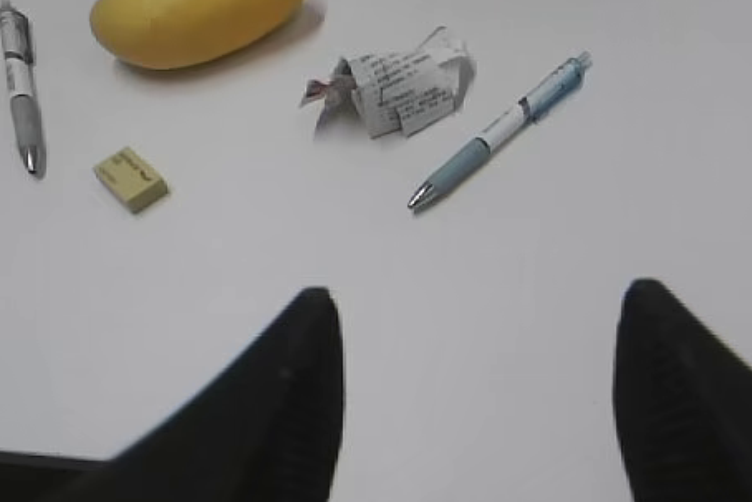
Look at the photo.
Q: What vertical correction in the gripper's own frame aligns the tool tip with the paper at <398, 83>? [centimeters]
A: down: 5.6
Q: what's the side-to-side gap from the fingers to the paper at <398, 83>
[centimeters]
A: left: 3.8
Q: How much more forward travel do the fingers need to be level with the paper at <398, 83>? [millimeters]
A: 303
